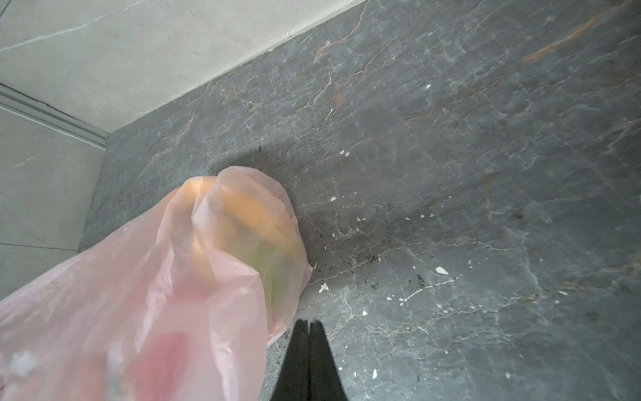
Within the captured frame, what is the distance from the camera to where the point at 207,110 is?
0.42 meters

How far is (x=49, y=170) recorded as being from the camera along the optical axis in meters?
0.54

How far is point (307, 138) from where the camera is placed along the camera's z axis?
307 millimetres

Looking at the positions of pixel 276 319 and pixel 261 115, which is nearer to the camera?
pixel 276 319

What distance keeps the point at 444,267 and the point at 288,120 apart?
0.826 ft

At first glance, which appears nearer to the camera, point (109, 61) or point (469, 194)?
point (469, 194)

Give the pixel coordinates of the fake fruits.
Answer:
(251, 212)

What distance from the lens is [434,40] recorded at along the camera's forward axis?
0.27 meters

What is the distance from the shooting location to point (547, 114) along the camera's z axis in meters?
0.21

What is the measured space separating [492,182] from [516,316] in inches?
3.90

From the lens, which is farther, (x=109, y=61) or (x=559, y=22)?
(x=109, y=61)

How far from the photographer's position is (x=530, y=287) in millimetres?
184

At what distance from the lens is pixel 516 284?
0.614 feet

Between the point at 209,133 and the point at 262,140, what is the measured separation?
124mm

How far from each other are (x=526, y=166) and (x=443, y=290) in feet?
0.39

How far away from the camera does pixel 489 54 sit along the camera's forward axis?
23.9cm

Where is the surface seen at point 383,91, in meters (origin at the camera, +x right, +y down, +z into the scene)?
(0.073, -0.120, 0.277)

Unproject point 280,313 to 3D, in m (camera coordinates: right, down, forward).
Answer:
(-0.038, 0.097, 0.216)
